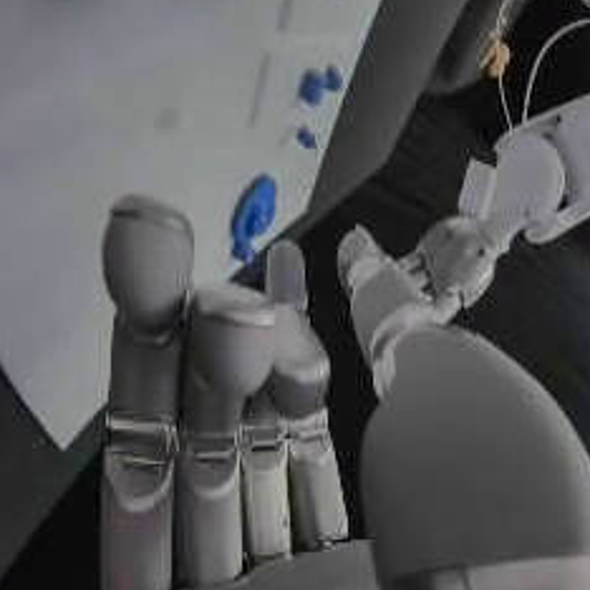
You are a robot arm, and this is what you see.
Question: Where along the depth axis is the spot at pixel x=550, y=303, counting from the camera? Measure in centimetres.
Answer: approximately 159.4 centimetres

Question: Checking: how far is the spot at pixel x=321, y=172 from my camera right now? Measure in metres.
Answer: approximately 0.490 metres

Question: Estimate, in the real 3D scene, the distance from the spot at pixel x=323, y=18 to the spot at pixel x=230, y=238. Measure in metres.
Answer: approximately 0.185 metres

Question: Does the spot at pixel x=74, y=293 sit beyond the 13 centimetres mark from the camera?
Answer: yes

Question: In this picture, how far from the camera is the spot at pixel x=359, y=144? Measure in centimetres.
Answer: approximately 56.8 centimetres

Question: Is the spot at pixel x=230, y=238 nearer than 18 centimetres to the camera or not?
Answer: no

